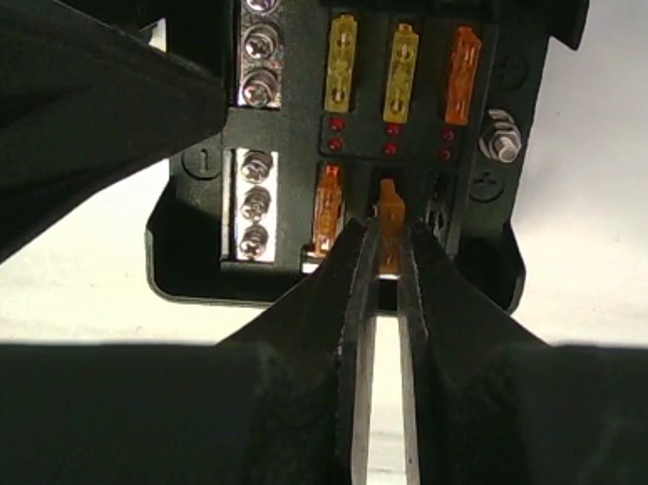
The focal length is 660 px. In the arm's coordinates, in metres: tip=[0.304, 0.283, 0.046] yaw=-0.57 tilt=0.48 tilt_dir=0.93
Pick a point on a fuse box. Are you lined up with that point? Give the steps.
Fuse box: at (364, 107)
Going straight down, the gripper lands at: (375, 234)
Error right in the image ~ -0.002 m
Error up in the image ~ 0.029 m
Image right, in the arm's axes = (cos(yaw), sin(yaw)) = (cos(-0.57), sin(-0.57)) = (0.842, -0.540)
Image up, in the arm's axes = (-sin(yaw), cos(yaw)) = (0.540, 0.842)
Move = error right * image right + error up * image up = -0.002 * (0.842, -0.540) + 0.029 * (0.540, 0.842) = (0.014, 0.025) m
Goal = tip + move = (0.304, 0.283) + (0.014, 0.025) = (0.318, 0.308) m
Length of the move = sqrt(0.014**2 + 0.025**2) = 0.029 m
Lined up (within 0.02 m)? 0.029 >= 0.02, so no
